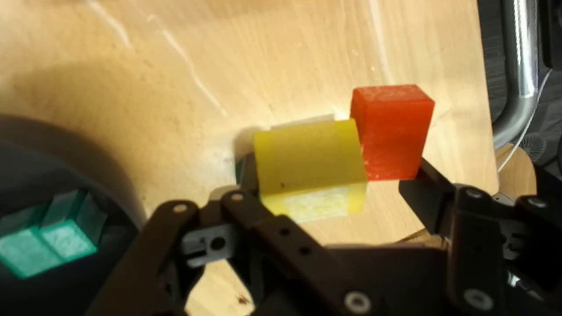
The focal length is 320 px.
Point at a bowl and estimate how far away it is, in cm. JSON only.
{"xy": [44, 181], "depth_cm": 23.5}
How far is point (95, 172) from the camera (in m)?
0.19
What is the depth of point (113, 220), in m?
0.25
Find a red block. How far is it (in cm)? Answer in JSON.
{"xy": [393, 136], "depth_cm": 14.1}
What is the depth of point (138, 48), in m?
0.21
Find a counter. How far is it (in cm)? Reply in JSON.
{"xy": [285, 57], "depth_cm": 22.4}
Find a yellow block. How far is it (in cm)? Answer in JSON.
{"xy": [308, 156], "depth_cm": 13.5}
